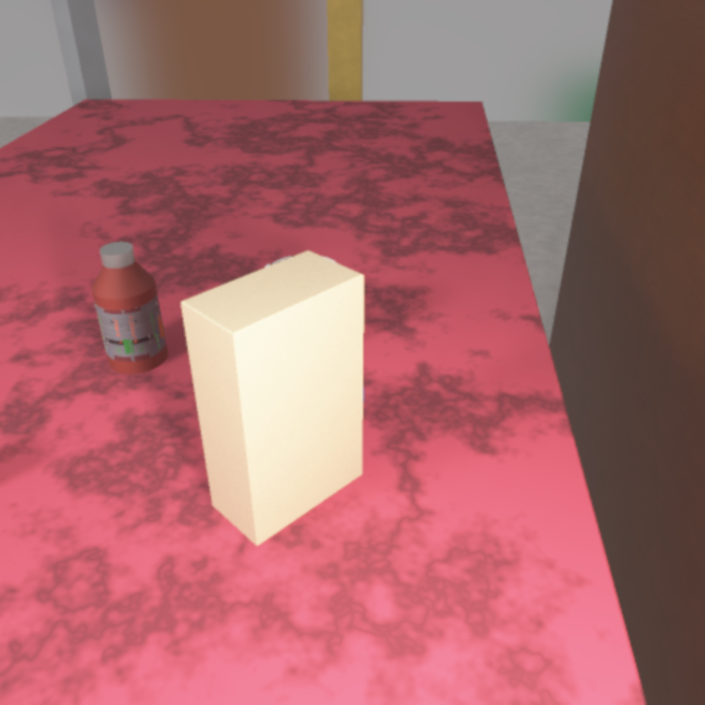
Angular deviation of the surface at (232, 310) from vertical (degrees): 90 deg
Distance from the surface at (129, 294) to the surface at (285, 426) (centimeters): 25.5 cm
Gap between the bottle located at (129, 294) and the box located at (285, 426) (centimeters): 19.6 cm
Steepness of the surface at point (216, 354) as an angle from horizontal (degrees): 90 deg
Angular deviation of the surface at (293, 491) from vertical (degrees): 0 deg
